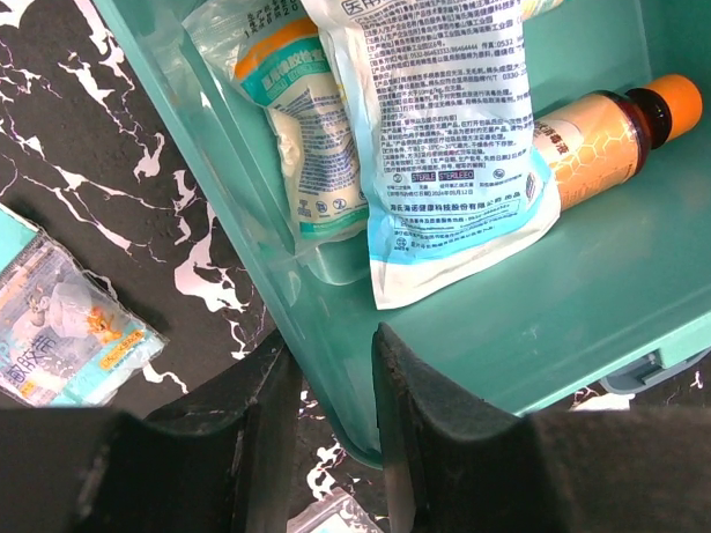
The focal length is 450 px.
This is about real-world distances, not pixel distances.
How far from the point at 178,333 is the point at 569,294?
0.606ft

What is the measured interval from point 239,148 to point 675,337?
0.17 m

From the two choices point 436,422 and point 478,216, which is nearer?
point 436,422

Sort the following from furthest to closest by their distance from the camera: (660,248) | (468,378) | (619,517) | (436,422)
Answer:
(660,248) > (468,378) > (436,422) > (619,517)

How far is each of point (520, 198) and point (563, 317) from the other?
0.05 m

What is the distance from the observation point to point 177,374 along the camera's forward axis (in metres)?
0.24

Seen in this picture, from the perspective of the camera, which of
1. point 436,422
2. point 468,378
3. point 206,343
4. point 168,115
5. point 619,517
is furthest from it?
point 206,343

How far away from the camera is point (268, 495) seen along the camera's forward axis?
0.272 feet

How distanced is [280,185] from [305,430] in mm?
148

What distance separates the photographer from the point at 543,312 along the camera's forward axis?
0.566 feet

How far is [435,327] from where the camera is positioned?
0.19m

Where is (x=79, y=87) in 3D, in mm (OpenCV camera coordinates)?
(-118, -77, 190)

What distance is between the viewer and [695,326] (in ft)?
0.45

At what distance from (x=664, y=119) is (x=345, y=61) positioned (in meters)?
0.15

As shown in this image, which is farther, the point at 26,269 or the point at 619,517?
the point at 26,269

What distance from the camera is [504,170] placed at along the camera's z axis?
0.15 m

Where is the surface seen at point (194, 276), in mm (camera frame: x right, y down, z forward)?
(-80, 5, 225)

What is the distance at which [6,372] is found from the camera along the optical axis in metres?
0.21

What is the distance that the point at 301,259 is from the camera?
214 mm

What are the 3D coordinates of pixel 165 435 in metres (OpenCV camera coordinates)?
(-0.018, 0.016, 0.042)

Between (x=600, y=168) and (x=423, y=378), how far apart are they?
0.15 metres

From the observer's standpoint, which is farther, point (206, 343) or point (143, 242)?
point (206, 343)

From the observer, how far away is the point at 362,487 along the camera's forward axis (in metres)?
0.29
